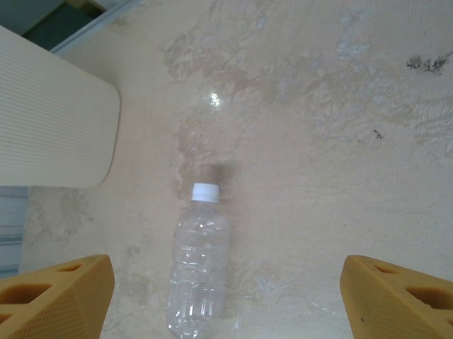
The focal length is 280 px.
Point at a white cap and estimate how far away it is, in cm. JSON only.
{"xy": [205, 192], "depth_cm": 31.2}
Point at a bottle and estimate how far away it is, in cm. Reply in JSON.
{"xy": [202, 234], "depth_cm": 30.7}
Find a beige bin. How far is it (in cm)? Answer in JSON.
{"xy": [60, 112], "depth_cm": 40.7}
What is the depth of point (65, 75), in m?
0.420
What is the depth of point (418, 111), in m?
0.247
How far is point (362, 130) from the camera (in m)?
0.271
